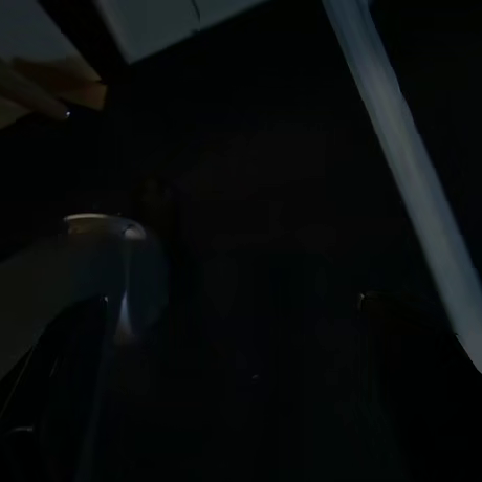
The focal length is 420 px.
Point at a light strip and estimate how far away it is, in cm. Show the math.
Pixel: (399, 178)
Opposite edges: (410, 218), (448, 203)
Apparent size = sqrt((448 - 410)^2 + (218 - 203)^2) = 41 px
Actual size: about 6.2 cm
Distance from the camera = focal length * actual size / apparent size = 420 * 6.2 / 41 = 63.5 cm
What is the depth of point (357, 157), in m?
0.652
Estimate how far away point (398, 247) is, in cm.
66.3
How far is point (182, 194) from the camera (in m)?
0.658
